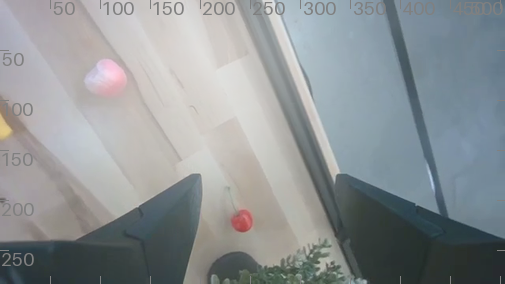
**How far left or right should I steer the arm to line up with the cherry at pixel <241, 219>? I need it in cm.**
It comes to 2.2 centimetres left.

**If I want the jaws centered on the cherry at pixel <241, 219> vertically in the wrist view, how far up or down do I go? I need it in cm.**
It's 13.2 centimetres down.

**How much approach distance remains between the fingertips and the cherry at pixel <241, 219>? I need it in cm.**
14.9 centimetres in the pointing direction.

